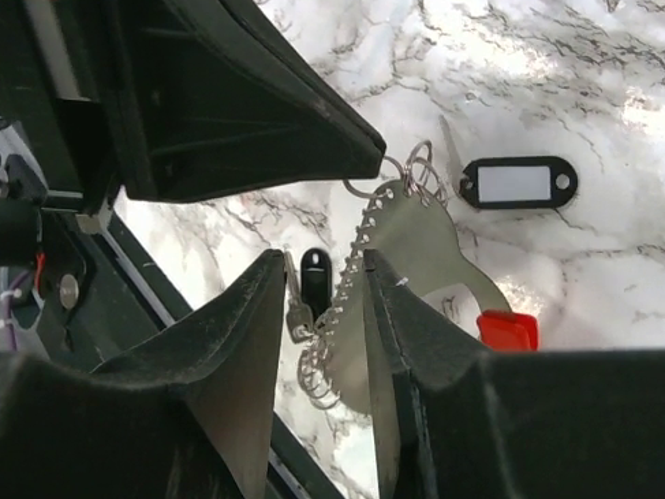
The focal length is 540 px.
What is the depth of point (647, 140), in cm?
20.9
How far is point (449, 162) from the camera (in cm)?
26.0
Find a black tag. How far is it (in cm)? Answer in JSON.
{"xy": [496, 183], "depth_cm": 24.5}
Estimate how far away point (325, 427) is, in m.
0.297
